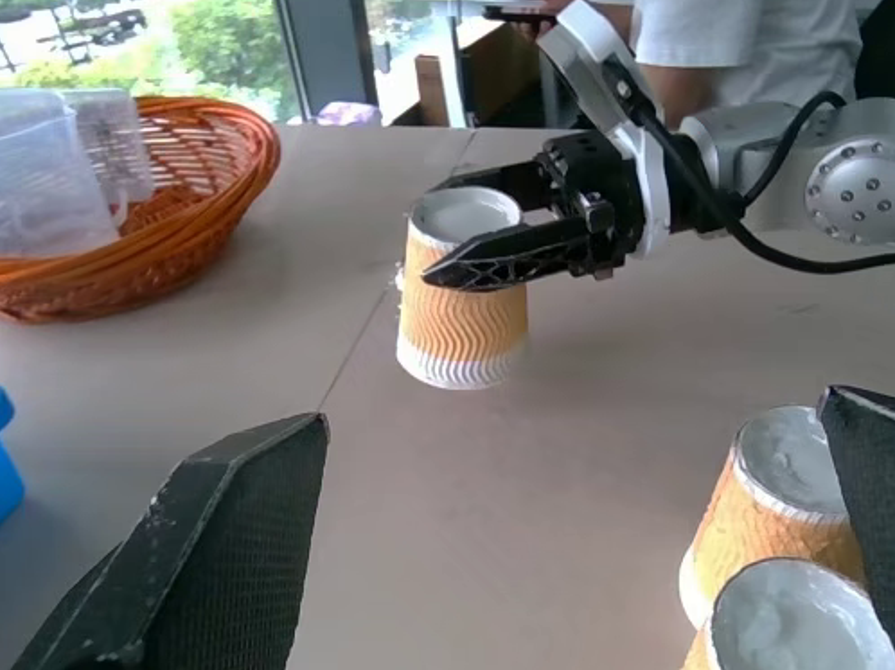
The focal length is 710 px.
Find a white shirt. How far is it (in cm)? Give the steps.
Position in the image: (768, 20)
Edge pixels: (635, 32), (858, 32)
Apparent size = 858 - 635 = 223 px
Real size ~ 28.0 cm
Distance from the camera = focal length * real size / apparent size = 710 * 28.0 / 223 = 89.1 cm
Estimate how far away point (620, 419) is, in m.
0.38
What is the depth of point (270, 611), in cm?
7.8
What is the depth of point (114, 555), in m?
0.06
